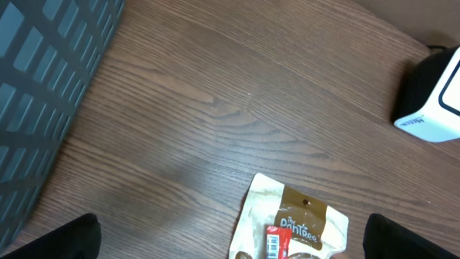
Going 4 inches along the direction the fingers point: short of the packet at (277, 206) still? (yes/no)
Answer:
Yes
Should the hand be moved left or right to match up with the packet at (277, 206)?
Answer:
Right
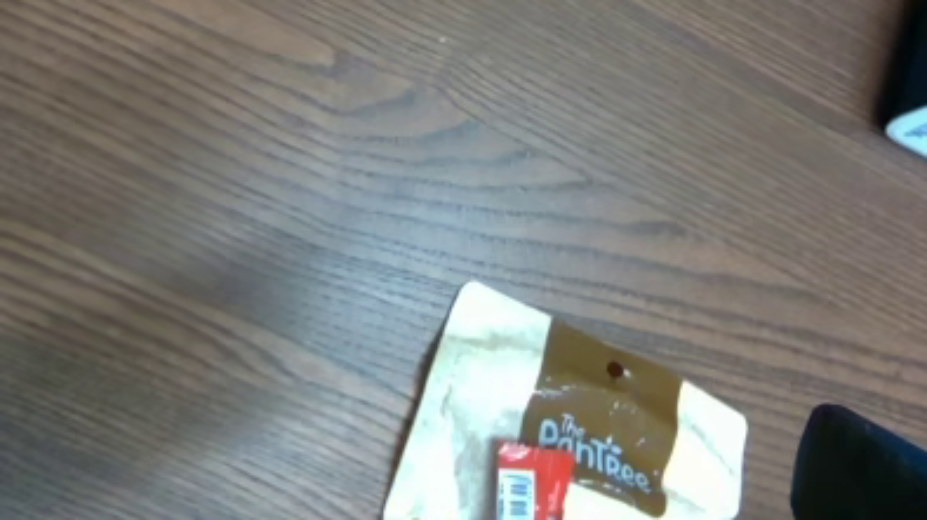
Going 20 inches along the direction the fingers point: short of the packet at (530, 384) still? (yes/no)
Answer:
No
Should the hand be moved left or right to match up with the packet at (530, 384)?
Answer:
Right
